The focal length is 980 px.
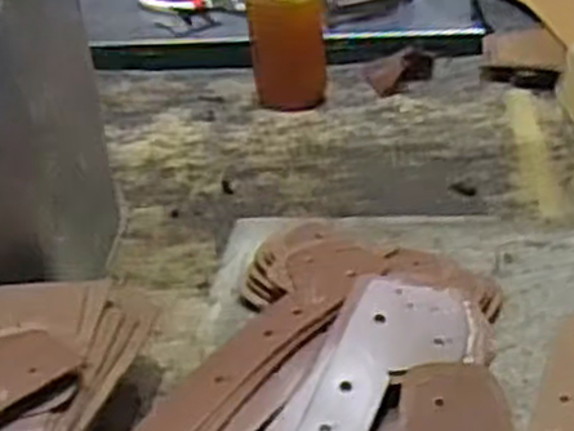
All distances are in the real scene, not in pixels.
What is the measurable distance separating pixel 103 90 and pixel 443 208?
422mm

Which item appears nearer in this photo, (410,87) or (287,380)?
(287,380)

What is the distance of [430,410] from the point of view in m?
0.448

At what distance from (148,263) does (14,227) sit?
0.126 meters

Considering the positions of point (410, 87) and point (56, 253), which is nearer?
point (56, 253)

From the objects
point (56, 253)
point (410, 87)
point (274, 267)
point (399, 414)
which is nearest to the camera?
point (399, 414)

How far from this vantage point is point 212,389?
1.579 ft

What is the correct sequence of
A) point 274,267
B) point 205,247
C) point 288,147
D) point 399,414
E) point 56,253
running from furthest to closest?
point 288,147, point 205,247, point 56,253, point 274,267, point 399,414

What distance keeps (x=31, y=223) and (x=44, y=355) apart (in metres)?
0.132

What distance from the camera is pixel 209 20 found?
1.141 metres

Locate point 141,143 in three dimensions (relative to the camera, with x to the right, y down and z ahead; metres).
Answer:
(-0.132, -0.064, 0.901)

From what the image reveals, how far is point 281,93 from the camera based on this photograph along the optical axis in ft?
3.074

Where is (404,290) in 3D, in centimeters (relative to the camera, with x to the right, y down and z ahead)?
(5.9, 3.8, 49.1)

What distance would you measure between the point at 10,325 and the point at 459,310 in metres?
0.240

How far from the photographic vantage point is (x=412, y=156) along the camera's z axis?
838mm

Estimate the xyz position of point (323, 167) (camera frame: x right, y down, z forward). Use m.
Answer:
(0.031, -0.041, 0.830)

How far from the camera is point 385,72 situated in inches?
38.36

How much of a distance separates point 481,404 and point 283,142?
0.460m

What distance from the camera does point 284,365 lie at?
487 mm

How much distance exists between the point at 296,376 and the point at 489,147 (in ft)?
1.374

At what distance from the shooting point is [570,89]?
876 mm

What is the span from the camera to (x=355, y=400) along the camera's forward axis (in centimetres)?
44.7
